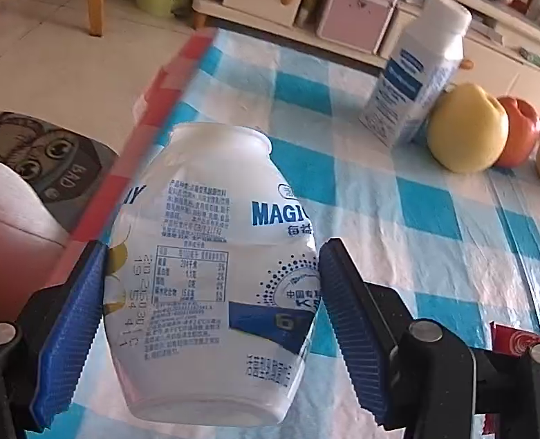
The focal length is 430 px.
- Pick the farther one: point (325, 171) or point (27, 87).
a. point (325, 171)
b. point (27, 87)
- b
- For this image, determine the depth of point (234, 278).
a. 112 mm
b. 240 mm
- a
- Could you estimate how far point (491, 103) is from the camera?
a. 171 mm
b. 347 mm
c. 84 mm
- b
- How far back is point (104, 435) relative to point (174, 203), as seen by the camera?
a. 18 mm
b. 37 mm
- b
